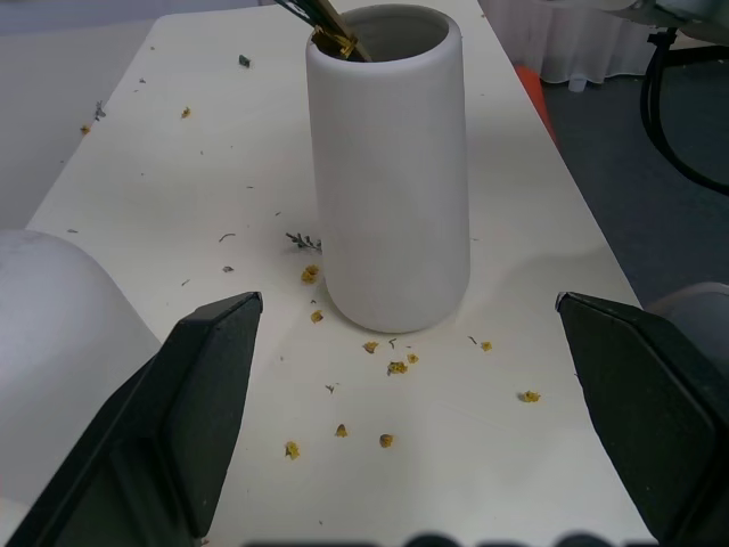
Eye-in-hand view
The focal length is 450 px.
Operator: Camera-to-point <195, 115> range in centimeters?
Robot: 39.4
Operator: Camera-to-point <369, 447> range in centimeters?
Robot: 19.8
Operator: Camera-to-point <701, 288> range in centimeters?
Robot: 35.1
